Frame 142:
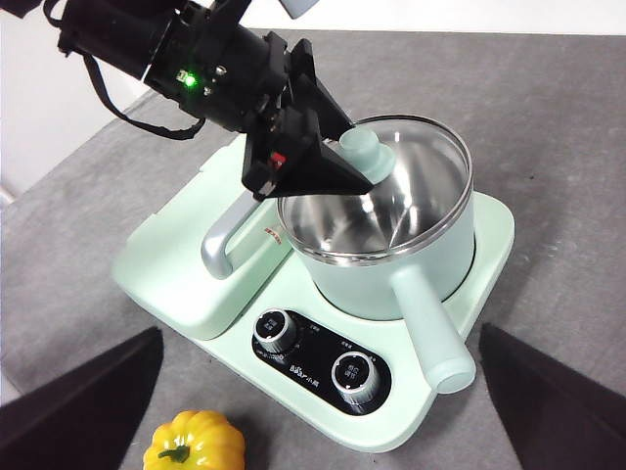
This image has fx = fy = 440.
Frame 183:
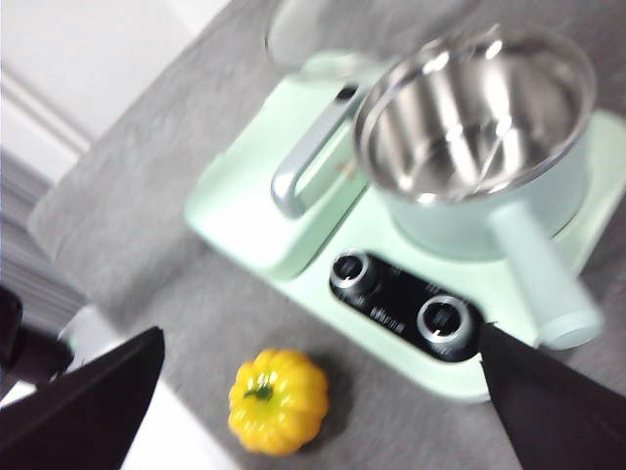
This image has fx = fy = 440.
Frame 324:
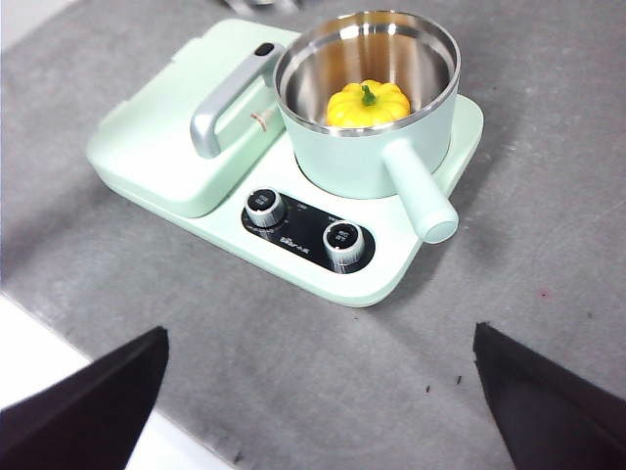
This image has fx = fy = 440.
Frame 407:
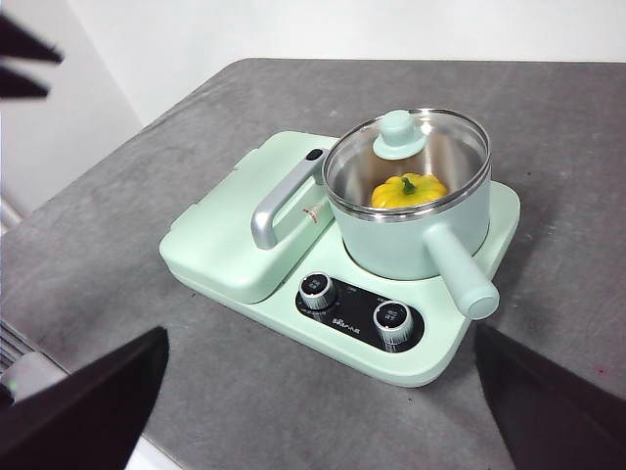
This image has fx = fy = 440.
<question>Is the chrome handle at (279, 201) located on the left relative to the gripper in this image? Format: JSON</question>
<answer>{"value": true}</answer>
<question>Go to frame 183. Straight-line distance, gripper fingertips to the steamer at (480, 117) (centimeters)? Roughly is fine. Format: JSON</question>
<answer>{"value_cm": 25}</answer>
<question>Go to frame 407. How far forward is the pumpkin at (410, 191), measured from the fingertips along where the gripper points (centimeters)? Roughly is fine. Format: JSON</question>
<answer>{"value_cm": 30}</answer>
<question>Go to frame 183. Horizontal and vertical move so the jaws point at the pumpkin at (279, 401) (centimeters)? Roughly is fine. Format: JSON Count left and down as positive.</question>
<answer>{"left_cm": 3, "down_cm": 17}</answer>
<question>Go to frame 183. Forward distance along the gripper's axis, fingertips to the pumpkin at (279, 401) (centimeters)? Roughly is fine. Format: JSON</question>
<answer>{"value_cm": 17}</answer>
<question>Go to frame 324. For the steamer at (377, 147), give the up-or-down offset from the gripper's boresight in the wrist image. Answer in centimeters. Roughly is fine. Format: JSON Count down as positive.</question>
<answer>{"down_cm": -1}</answer>
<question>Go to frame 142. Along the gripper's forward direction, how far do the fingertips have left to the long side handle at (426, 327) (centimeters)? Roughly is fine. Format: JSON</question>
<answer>{"value_cm": 14}</answer>
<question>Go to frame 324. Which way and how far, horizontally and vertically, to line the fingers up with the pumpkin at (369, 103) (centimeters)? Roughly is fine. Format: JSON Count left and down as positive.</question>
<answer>{"left_cm": -4, "down_cm": -4}</answer>
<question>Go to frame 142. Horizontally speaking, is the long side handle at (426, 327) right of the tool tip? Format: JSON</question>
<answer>{"value": true}</answer>
